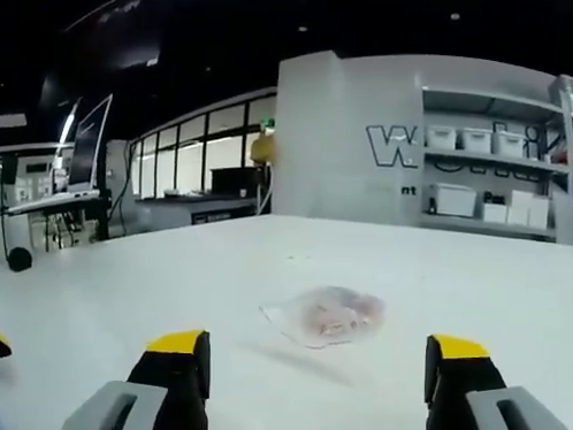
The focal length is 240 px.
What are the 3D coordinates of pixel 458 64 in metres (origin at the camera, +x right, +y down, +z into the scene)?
(1.917, -1.802, 1.879)

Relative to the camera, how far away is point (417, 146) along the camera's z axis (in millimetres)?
2272

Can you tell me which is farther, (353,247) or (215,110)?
(215,110)

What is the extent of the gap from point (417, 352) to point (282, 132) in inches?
115.48

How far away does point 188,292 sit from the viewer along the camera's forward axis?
11.38 inches

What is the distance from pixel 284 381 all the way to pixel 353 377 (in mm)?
51

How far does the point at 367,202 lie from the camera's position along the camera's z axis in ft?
8.505

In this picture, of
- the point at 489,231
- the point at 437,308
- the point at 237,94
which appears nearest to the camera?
the point at 437,308

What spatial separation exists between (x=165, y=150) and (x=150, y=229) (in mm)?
3416

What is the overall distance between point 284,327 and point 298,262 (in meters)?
0.214

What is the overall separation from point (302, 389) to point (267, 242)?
1.519 ft

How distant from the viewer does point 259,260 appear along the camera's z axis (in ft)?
1.437

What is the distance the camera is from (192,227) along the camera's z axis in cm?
78.4

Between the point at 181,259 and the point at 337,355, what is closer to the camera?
the point at 337,355

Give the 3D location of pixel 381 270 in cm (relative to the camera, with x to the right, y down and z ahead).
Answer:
(15.7, 9.3, 37.5)

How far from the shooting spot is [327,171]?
9.047 ft

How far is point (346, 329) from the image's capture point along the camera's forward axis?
212mm

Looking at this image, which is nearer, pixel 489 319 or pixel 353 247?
pixel 489 319

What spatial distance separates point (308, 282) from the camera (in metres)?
0.337

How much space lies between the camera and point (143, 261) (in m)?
0.400

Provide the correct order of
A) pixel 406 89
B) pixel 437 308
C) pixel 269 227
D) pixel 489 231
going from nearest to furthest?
pixel 437 308, pixel 269 227, pixel 489 231, pixel 406 89

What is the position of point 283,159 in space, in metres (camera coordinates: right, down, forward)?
(-0.041, -0.674, 2.891)

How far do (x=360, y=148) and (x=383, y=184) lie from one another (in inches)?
18.88
